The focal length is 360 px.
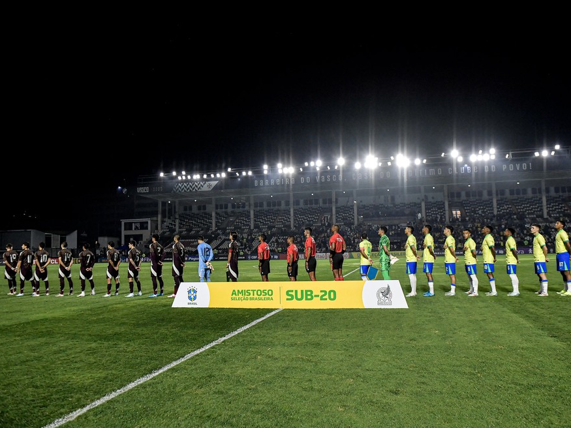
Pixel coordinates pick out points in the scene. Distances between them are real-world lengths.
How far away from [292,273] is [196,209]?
168ft

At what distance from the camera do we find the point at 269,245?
4698cm

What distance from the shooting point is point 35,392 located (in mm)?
4129

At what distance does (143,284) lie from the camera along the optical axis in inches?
667

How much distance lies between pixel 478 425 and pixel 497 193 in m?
55.1

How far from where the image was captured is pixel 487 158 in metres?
41.2

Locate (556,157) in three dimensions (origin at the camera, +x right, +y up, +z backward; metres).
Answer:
(30.39, 6.33, -39.66)

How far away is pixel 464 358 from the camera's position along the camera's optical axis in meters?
4.82

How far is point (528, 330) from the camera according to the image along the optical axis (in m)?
6.25

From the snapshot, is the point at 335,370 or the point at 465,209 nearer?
the point at 335,370

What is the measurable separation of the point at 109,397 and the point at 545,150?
156 feet

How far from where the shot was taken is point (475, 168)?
41702 mm

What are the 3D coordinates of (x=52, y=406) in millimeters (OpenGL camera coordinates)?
(-2340, -1941, -3738)

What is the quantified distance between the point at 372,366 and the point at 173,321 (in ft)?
16.2

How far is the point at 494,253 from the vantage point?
10712 mm

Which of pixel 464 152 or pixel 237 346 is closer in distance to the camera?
pixel 237 346

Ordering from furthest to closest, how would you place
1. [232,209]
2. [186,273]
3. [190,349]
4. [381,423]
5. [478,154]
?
[232,209], [478,154], [186,273], [190,349], [381,423]

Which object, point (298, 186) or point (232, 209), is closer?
point (298, 186)

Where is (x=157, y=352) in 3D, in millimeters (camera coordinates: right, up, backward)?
(-1937, -2106, -5584)

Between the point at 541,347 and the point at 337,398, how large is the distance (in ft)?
11.8

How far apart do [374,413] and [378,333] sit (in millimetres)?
3089

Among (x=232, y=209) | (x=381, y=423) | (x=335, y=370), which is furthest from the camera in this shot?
(x=232, y=209)

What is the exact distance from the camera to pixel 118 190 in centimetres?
5985
